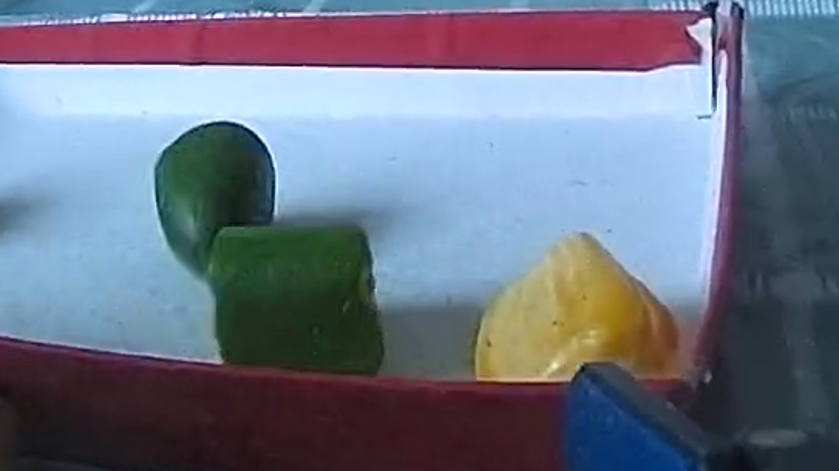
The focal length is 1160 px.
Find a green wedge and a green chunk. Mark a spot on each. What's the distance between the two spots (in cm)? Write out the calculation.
Green wedge: pixel (213, 178), depth ≈ 29.7 cm
Green chunk: pixel (297, 297), depth ≈ 24.1 cm
Offset in the image plane ≈ 2.9 cm
Depth offset = 29.7 - 24.1 = 5.6 cm
Distance = sqrt(offset in the image plane^2 + depth offset^2) = sqrt(2.9^2 + 5.6^2) = 6.3 cm
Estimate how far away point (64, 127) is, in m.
0.411
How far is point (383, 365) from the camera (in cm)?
25.1
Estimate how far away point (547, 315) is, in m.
0.217
